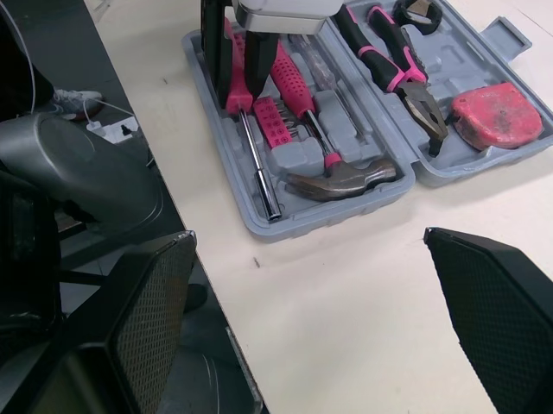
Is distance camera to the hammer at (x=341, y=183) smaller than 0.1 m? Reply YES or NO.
NO
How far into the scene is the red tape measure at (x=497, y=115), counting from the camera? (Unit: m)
0.249 m
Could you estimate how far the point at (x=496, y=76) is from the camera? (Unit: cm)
27.8 cm
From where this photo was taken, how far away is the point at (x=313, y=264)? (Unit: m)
0.215 m
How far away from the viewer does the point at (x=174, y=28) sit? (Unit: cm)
32.5 cm
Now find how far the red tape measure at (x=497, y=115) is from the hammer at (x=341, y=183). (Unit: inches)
5.2 in
